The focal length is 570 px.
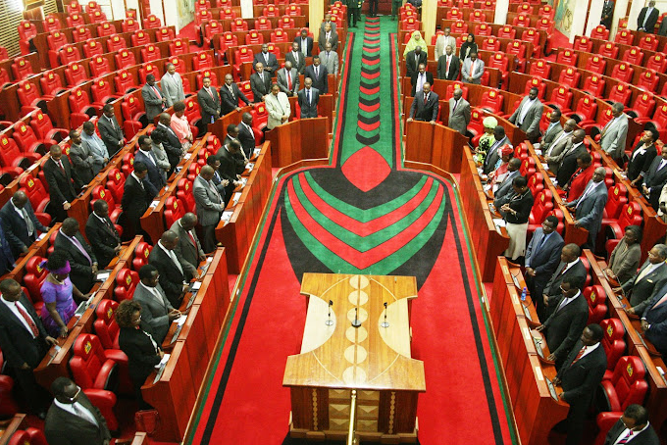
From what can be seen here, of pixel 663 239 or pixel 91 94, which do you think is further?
pixel 91 94

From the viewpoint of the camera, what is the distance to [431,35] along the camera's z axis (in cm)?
1270

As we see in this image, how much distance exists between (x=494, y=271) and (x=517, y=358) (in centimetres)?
155

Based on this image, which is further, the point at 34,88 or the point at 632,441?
the point at 34,88

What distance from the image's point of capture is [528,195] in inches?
219

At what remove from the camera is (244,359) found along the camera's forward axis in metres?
5.15

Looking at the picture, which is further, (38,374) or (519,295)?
(519,295)

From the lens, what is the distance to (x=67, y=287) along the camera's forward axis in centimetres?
448

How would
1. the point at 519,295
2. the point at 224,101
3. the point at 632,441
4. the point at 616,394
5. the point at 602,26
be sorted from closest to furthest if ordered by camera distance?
the point at 632,441
the point at 616,394
the point at 519,295
the point at 224,101
the point at 602,26

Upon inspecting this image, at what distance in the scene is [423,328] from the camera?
18.1ft

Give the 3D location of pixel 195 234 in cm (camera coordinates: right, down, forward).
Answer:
(-140, 12, 583)

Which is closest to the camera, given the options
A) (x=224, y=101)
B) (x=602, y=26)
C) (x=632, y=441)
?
(x=632, y=441)

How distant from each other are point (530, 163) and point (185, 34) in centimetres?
1128

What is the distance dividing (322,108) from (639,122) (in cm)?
488

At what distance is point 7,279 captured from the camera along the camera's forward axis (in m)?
4.04

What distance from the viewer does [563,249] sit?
4.57 meters

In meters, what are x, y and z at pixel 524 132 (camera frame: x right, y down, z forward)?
(2.66, -1.25, 7.86)

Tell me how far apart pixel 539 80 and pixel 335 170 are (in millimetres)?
3876

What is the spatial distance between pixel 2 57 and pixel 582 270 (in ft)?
35.3

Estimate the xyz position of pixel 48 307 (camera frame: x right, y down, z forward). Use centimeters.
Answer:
(-215, 64, 435)

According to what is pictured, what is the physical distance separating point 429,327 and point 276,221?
267cm

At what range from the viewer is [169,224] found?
5824 millimetres

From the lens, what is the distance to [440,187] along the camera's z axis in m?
8.11
